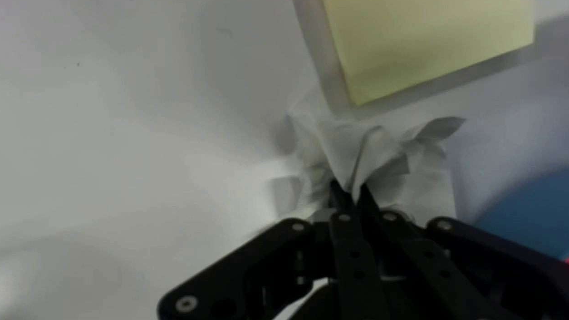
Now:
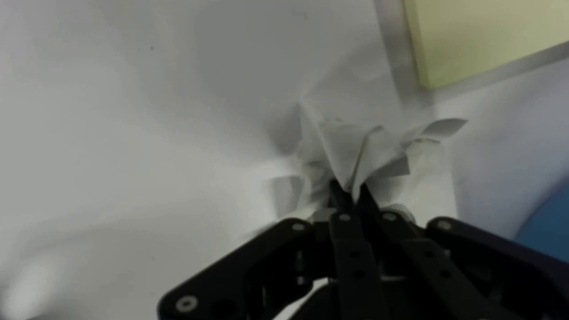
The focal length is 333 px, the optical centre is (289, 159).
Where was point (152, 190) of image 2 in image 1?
[91, 203]
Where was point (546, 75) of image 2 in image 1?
[478, 91]
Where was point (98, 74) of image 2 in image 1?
[26, 89]
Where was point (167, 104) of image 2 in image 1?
[98, 119]
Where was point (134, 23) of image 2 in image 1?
[60, 40]
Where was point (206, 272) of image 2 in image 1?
on the gripper
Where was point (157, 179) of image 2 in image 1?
[94, 192]
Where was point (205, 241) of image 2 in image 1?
[148, 252]
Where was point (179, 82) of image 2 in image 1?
[109, 97]
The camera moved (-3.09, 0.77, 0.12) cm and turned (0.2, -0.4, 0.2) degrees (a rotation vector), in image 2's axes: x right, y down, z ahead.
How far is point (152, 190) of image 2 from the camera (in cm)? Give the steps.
Same point in image 1: (91, 203)
Lens distortion: small
Without the rotation = (91, 203) rotated by (-0.2, 0.4, -0.2) degrees = (94, 205)
Parallax in x = 94 - 152 = -58 px
Pixels from centre = 94 - 289 = -195 px
Depth = (focal length * move right - pixels from centre * move ahead) / parallax = (333 * (-3.09) - (-195) * 0.12) / (-58) = (-1028.97 - (-23.4)) / (-58) = -1005.57 / (-58) = 17.3 cm
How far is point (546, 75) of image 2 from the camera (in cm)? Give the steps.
Same point in image 1: (478, 91)
Lens distortion: small
Without the rotation = (478, 91) rotated by (-0.2, 0.4, -0.2) degrees = (481, 91)
Parallax in x = 481 - 546 = -65 px
Pixels from centre = 481 - 289 = 192 px
Depth = (focal length * move right - pixels from centre * move ahead) / parallax = (333 * (-3.09) - 192 * 0.12) / (-65) = (-1028.97 - 23.04) / (-65) = -1052.01 / (-65) = 16.2 cm
